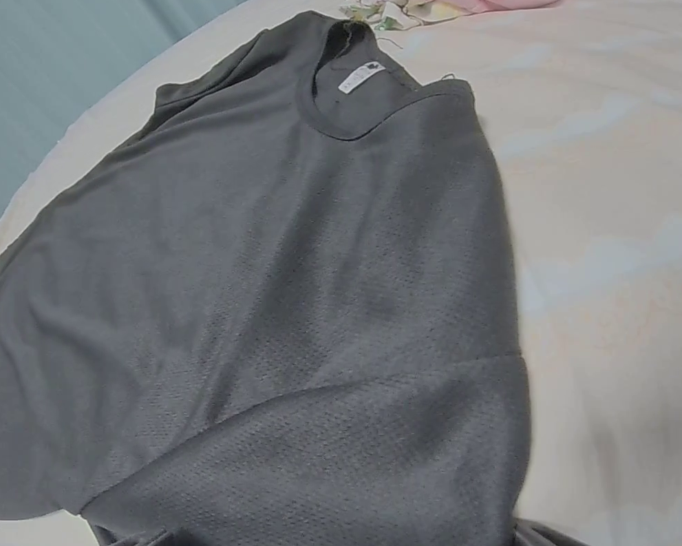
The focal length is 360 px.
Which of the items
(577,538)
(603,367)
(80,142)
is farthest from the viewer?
(80,142)

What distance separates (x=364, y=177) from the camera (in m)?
0.16

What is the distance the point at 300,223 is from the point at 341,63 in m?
0.17

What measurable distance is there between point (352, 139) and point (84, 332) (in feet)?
0.64

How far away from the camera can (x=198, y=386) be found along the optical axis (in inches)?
5.02

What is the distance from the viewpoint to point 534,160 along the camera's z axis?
0.461ft

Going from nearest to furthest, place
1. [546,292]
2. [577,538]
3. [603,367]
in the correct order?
1. [577,538]
2. [603,367]
3. [546,292]

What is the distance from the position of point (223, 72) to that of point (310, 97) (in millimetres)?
185

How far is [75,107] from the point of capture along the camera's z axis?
1.48m

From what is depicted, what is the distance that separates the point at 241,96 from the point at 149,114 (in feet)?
0.90

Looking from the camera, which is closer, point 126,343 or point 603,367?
point 603,367

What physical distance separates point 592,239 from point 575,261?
0.039ft

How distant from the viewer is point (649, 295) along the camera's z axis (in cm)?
8.9

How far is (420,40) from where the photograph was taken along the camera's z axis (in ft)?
0.84

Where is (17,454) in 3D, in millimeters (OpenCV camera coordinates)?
(-220, 109, 163)

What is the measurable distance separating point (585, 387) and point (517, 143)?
0.11 meters

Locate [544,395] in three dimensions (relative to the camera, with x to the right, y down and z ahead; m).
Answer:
(0.056, 0.031, 0.086)

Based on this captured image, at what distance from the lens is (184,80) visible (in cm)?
52.8

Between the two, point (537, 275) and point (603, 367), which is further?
point (537, 275)

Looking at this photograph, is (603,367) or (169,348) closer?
(603,367)

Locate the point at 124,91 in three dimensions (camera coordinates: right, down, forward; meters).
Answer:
(-0.616, -0.563, 0.920)

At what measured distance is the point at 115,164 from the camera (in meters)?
0.34

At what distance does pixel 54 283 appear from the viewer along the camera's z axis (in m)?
0.25
